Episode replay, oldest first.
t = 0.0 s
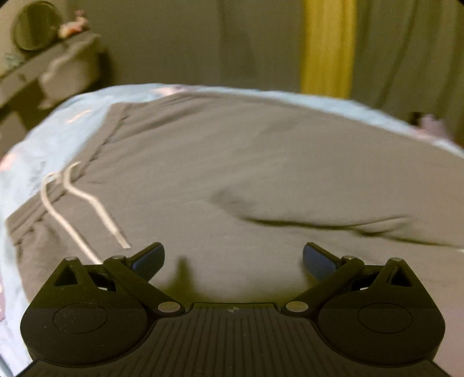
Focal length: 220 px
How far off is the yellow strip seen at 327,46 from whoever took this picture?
73.9 cm
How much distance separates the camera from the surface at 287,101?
34.5 cm
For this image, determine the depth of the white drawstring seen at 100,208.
21.4 cm
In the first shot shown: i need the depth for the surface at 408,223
16.1 cm
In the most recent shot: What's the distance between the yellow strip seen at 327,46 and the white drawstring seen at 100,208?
102.8 cm
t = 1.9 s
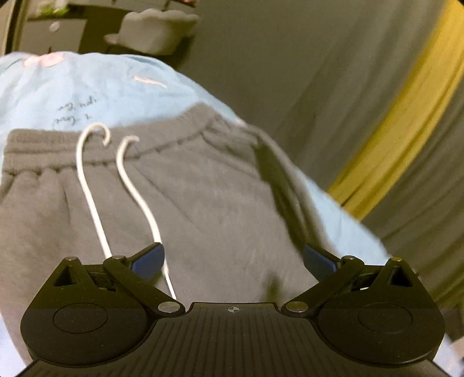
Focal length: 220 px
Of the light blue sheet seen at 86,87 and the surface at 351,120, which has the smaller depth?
The light blue sheet seen at 86,87
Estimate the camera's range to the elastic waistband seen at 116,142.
18.3 cm
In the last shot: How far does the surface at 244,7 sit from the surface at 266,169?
130.2 cm
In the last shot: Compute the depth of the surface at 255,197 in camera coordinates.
24.8 cm
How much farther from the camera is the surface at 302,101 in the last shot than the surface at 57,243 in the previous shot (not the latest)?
82.8 cm
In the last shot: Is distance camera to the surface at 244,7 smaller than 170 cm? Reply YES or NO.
YES
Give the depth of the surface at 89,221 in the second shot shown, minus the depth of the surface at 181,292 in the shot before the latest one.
-2.9 cm
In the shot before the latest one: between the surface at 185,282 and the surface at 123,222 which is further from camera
The surface at 123,222
